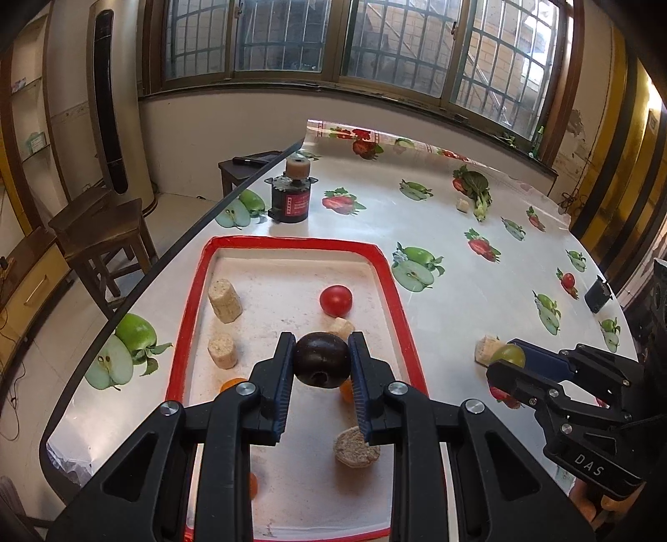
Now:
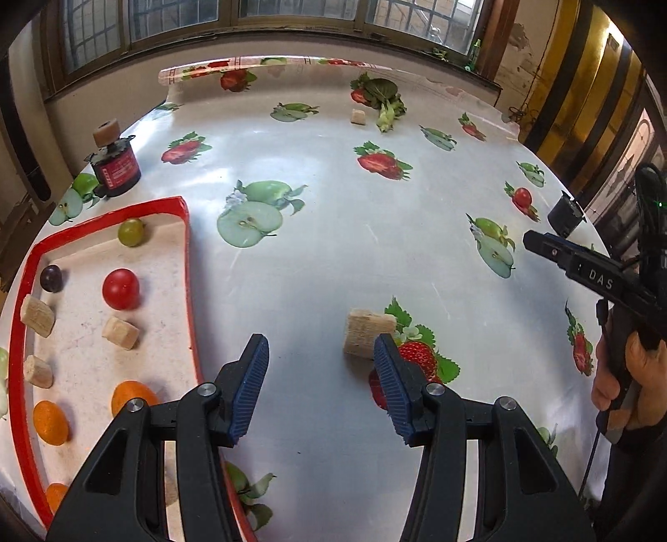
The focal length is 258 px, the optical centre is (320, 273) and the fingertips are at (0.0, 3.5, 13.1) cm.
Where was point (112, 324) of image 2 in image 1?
[342, 324]
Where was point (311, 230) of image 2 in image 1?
[449, 287]
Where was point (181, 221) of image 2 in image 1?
[368, 263]
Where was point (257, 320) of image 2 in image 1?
[429, 338]
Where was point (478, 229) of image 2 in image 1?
[539, 301]
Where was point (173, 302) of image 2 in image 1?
[373, 318]
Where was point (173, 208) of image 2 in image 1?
[369, 252]
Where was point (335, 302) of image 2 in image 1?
[468, 334]
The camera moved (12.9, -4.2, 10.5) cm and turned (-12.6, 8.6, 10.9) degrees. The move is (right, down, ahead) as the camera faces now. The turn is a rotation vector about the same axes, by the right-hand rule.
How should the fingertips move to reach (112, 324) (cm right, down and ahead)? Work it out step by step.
Same point in image 1: (342, 324)
Lens distortion: too large to triangulate
Estimated depth ≈ 13.0 cm
Right of the camera ≈ -14.2 cm
Down from the camera ≈ 3.5 cm
Offset = (right, down, depth) - fingertips = (-14.2, 3.5, 13.0) - (0.0, 3.5, 13.1) = (-14.2, 0.0, -0.1) cm
If I closed now, would that point be between the fingertips? no
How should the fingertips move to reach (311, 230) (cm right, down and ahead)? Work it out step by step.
Same point in image 1: (449, 287)
Lens distortion: too large to triangulate
Estimated depth ≈ 22.7 cm
Right of the camera = (x - centre x) * depth / focal length = (311 - 320) * 22.7 / 258 = -0.8 cm
Down from the camera = (y - centre y) * depth / focal length = (230 - 273) * 22.7 / 258 = -3.8 cm
Offset = (right, down, depth) - fingertips = (-0.8, -3.8, 22.7) - (0.0, 3.5, 13.1) = (-0.8, -7.3, 9.6) cm
If I closed now, would that point be between the fingertips? no
